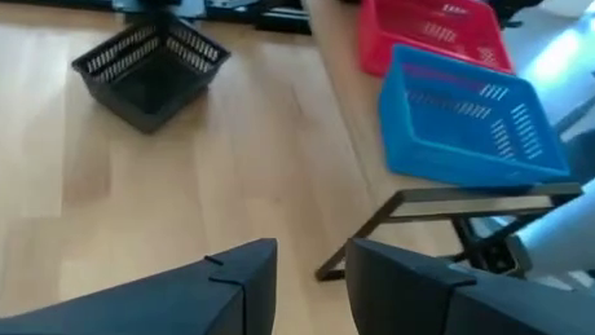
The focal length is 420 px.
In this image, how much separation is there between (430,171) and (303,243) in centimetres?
18.3

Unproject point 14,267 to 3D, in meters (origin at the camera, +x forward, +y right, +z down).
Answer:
(0.366, -0.261, 0.092)

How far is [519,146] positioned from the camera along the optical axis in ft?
1.361

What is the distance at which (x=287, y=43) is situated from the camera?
2.278 feet

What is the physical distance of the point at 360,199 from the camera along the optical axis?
1.841ft

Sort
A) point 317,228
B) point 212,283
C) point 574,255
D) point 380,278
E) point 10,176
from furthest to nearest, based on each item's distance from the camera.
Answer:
1. point 574,255
2. point 317,228
3. point 10,176
4. point 380,278
5. point 212,283

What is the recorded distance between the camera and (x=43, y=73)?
494 mm

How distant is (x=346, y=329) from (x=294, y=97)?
33.4 centimetres

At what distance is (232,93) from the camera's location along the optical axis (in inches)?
23.10

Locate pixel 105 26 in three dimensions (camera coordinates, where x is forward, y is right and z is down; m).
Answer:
(0.573, -0.268, -0.196)

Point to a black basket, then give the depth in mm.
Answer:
(148, 67), 551 mm

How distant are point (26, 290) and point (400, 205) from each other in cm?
33.7

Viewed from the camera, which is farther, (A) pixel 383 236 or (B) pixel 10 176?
(A) pixel 383 236

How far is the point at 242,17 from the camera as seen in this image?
0.663 meters

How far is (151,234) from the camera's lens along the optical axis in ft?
1.414

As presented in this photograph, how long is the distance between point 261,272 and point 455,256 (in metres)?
0.537

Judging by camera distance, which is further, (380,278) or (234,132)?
(234,132)

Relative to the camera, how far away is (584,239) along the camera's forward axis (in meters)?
0.795
